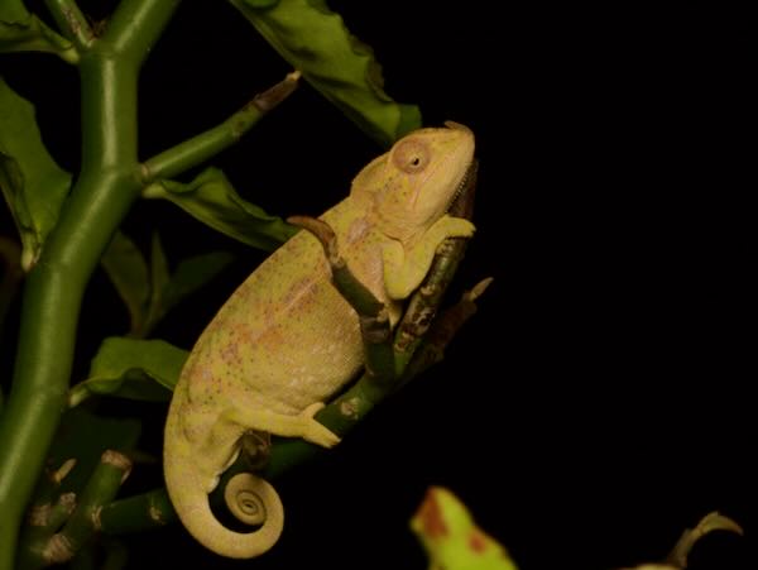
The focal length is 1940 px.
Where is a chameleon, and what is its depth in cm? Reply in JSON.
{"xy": [303, 334], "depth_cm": 51.3}
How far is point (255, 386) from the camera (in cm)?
51.4
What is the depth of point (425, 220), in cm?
52.3
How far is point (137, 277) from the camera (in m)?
0.694
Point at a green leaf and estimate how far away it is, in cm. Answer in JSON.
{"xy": [224, 209], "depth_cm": 53.6}
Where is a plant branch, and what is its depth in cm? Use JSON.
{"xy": [216, 135], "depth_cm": 53.2}
